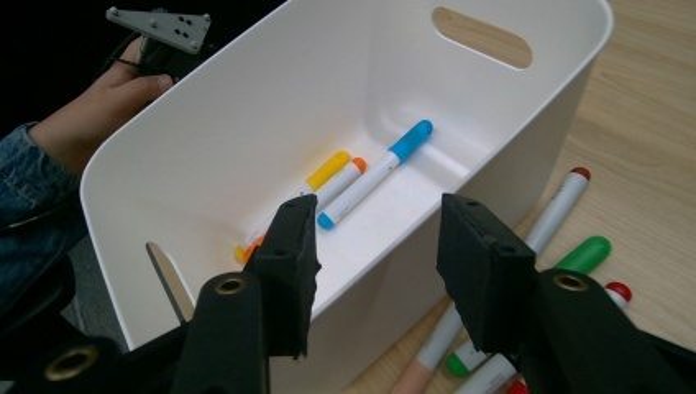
### Where along the depth axis is point (499, 173), counting from the camera?
A) 3.7 in
B) 2.2 in
C) 6.2 in
C

### Next: depth of point (291, 109) minus depth of point (498, 82).
A) 0.4 in
B) 0.8 in
C) 1.6 in
D) 3.0 in
C

### Compared with point (370, 284), is point (204, 81) closer to the camera?
A) Yes
B) No
B

### How far does point (655, 74) lie from the point of view of this shot?
A) 2.5 in
B) 5.5 in
C) 11.8 in
C

### what's the real distance point (291, 109) to point (370, 284)
A) 7.5 in
B) 13.2 in
C) 23.2 in
A

